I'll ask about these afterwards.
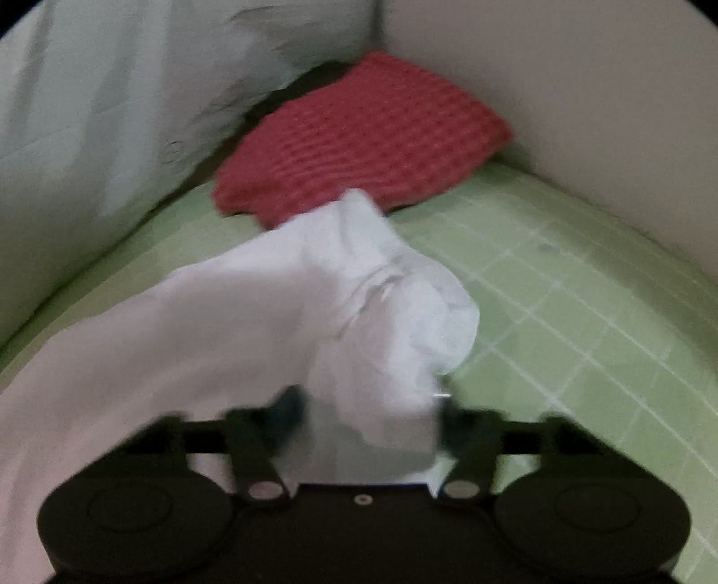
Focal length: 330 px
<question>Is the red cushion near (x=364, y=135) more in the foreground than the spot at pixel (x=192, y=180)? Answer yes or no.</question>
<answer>Yes.</answer>
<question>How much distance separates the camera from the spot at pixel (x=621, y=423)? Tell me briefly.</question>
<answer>About 13.9 centimeters.</answer>
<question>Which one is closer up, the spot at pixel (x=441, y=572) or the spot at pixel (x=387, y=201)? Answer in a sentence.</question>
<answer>It looks like the spot at pixel (x=441, y=572) is nearer.</answer>
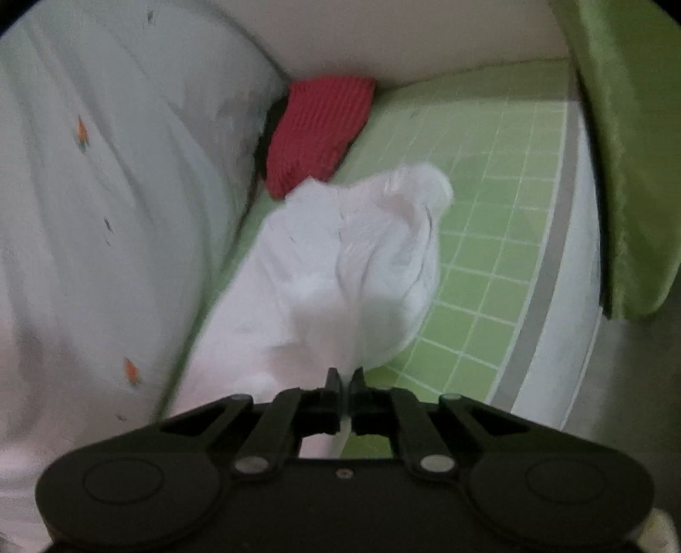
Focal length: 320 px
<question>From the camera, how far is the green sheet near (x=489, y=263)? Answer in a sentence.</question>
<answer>The green sheet near (x=489, y=263) sits about 26.9 centimeters away.</answer>
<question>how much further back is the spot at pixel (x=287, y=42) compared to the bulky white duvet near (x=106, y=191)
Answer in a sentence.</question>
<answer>The gap is 7.4 centimeters.</answer>
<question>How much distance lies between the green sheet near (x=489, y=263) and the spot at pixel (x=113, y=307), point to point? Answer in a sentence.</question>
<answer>They're about 58.9 centimeters apart.</answer>
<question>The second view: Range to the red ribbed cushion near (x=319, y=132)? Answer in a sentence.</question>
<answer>It's roughly 51.0 centimeters from the lens.</answer>
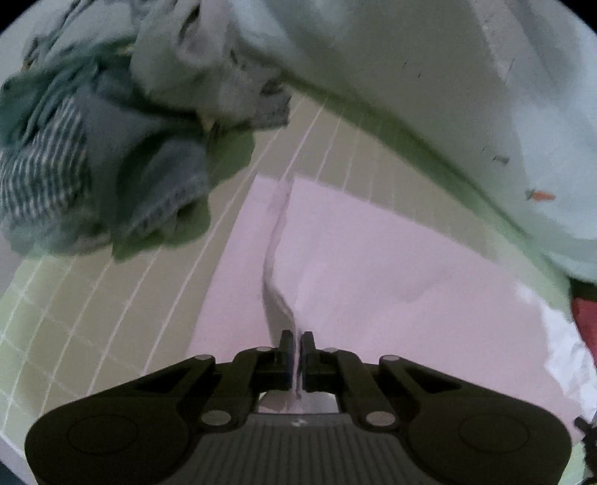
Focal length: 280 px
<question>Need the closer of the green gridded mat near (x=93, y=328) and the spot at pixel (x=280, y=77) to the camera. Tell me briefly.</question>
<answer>The green gridded mat near (x=93, y=328).</answer>
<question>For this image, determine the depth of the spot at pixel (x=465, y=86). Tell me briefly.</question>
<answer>Roughly 28.2 centimeters.</answer>
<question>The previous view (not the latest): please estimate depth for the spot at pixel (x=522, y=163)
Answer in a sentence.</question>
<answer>That's 27.7 centimeters.</answer>
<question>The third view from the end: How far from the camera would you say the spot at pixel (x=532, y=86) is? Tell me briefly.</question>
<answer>24.2 centimeters or so.</answer>
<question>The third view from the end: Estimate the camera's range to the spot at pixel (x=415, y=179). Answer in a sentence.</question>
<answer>It's 25.6 centimeters away.</answer>
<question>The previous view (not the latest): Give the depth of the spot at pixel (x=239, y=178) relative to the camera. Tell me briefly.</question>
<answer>62.8 centimeters.</answer>
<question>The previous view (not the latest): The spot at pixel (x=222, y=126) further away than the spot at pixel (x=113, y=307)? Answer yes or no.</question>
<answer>Yes.</answer>
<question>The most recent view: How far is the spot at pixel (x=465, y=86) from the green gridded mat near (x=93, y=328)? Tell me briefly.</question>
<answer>Looks like 52.1 centimeters.</answer>
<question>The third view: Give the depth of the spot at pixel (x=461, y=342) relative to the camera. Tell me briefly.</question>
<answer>28.2 centimeters or so.</answer>
